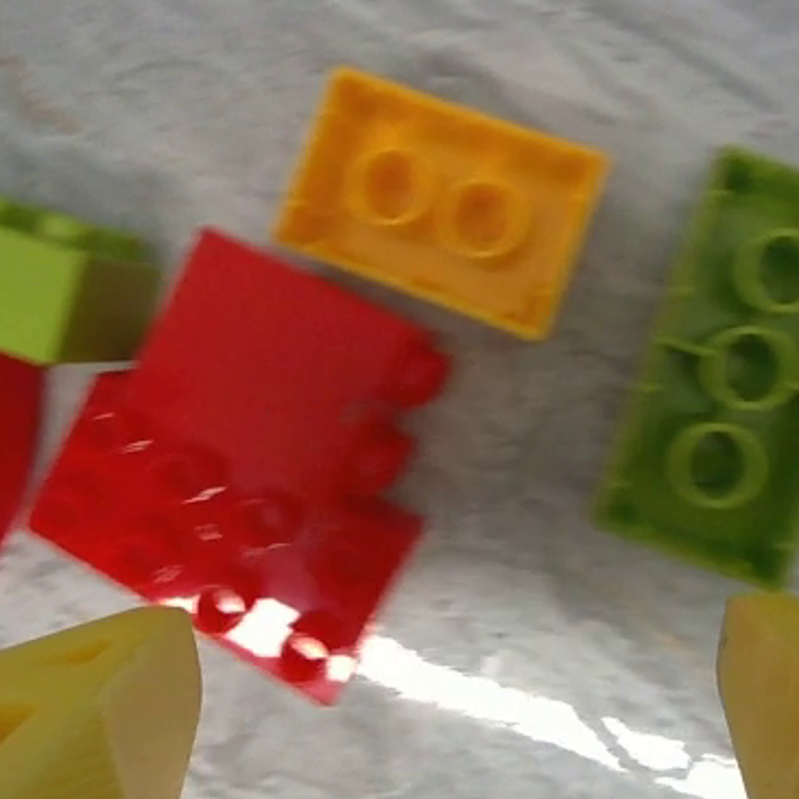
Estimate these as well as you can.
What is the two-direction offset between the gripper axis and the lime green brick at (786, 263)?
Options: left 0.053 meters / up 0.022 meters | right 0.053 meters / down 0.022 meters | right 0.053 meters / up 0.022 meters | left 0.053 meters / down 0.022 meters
right 0.053 meters / up 0.022 meters

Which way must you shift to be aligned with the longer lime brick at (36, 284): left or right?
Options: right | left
left

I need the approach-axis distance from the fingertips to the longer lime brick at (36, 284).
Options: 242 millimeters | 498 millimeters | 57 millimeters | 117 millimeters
57 millimeters

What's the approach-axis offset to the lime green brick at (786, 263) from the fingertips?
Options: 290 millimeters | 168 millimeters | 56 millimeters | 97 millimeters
56 millimeters

